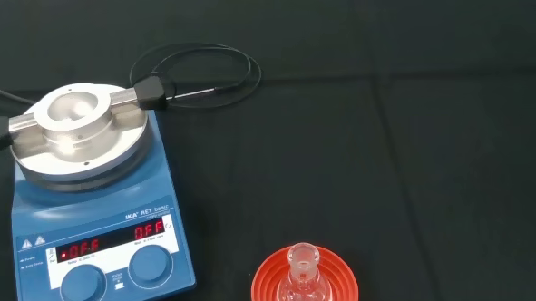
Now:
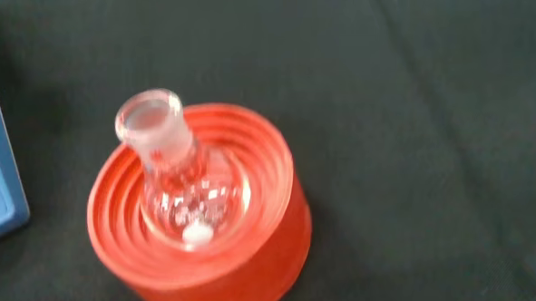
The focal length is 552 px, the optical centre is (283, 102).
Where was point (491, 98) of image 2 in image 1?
[459, 271]
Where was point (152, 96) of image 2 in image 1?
[306, 246]
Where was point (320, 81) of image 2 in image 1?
[365, 236]
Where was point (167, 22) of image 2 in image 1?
[272, 171]
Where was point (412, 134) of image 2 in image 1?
[414, 282]
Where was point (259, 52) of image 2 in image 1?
[329, 207]
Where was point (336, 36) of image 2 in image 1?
[376, 209]
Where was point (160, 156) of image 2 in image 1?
[304, 276]
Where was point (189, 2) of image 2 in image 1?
[286, 160]
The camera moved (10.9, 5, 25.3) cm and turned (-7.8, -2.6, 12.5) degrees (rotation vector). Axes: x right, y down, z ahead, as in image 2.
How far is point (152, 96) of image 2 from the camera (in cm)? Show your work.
Same point in image 1: (306, 246)
Lens distortion: small
Corrected for the turn = (306, 246) rotated by (7.8, 2.6, -12.5) degrees = (352, 158)
Disparity in x = 352 - 152 = 200 px
Pixels from centre = 352 - 283 = 69 px
Depth = (focal length · move right - pixels from centre · move ahead) / disparity = (552 · 10.9 - 69 · 25.3) / 200 = (6016.8 - 1745.7) / 200 = 4271.1 / 200 = 21.4 cm
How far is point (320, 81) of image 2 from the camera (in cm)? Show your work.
Same point in image 1: (365, 236)
Lens distortion: small
Corrected for the turn = (365, 236) rotated by (7.8, 2.6, -12.5) degrees = (407, 137)
Disparity in x = 407 - 320 = 87 px
Pixels from centre = 407 - 283 = 124 px
Depth = (focal length · move right - pixels from centre · move ahead) / disparity = (552 · 10.9 - 124 · 25.3) / 87 = (6016.8 - 3137.2) / 87 = 2879.6 / 87 = 33.1 cm
